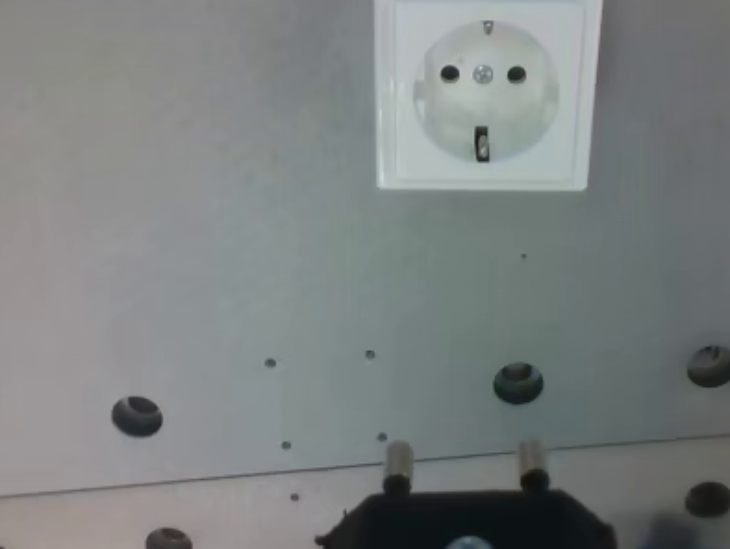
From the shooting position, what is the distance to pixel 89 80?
36.3 cm

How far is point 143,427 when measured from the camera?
0.421 metres

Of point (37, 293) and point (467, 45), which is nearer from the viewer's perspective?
point (467, 45)

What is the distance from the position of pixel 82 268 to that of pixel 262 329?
0.064m

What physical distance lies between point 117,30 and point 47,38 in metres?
0.022

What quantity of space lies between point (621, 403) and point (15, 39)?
0.238 metres

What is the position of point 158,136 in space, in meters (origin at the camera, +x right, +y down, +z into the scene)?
(-0.066, -0.044, 0.370)

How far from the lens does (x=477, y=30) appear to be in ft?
0.988

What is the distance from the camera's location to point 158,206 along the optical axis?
381 mm

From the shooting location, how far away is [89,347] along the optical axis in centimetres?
40.7

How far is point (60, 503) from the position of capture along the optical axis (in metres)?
0.438

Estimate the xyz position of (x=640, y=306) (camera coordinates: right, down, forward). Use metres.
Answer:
(0.096, 0.011, 0.387)

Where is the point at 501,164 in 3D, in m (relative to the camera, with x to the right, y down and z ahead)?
(0.038, -0.031, 0.313)

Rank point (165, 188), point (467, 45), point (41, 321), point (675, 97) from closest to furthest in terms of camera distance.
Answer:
1. point (467, 45)
2. point (675, 97)
3. point (165, 188)
4. point (41, 321)

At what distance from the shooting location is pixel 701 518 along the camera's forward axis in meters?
0.426

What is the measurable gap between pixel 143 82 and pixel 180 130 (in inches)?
0.73

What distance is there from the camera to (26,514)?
1.449 feet

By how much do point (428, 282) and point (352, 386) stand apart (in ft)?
0.166

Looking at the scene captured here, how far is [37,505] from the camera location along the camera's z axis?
440mm

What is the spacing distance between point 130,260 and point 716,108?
0.659ft

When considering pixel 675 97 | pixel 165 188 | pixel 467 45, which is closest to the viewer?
pixel 467 45
